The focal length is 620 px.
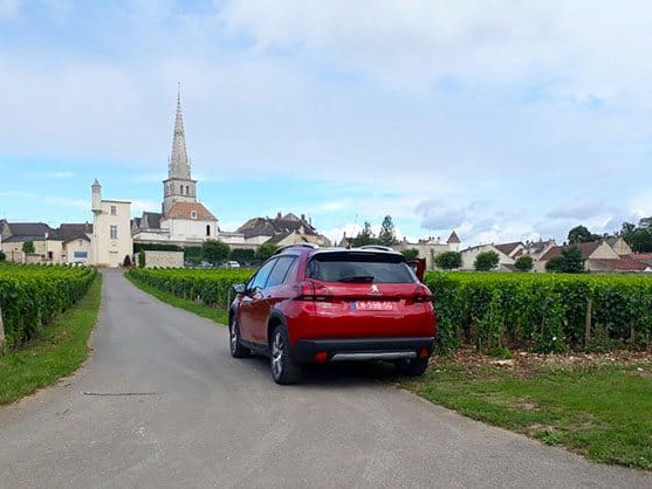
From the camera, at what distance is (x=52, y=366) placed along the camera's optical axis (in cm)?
945

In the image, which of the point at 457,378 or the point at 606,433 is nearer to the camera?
the point at 606,433

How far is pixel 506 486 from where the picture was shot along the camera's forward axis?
4.51 metres

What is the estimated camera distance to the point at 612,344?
11.4m

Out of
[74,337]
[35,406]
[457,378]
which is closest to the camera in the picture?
[35,406]

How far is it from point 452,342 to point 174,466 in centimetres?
652

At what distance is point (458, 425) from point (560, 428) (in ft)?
3.10

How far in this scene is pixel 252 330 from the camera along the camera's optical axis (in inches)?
389

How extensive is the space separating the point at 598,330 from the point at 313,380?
566cm

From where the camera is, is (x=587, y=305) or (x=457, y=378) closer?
(x=457, y=378)

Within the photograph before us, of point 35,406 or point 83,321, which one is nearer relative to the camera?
point 35,406

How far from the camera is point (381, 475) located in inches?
186

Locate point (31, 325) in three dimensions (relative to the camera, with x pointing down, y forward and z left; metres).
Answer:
(1.62, 12.20, 5.86)

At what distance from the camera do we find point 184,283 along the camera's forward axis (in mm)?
33750

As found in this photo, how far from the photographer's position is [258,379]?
8832 mm

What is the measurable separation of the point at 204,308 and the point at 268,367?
16186 millimetres

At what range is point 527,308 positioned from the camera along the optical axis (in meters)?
11.0

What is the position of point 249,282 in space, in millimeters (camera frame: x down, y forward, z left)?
(655, 10610, 1308)

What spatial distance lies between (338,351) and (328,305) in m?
0.58

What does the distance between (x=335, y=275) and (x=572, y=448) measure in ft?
12.1

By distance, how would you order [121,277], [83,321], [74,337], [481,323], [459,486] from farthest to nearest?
[121,277]
[83,321]
[74,337]
[481,323]
[459,486]

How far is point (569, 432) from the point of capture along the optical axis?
5719mm

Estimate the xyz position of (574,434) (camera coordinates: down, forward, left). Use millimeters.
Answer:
(1718, 5610, -2240)
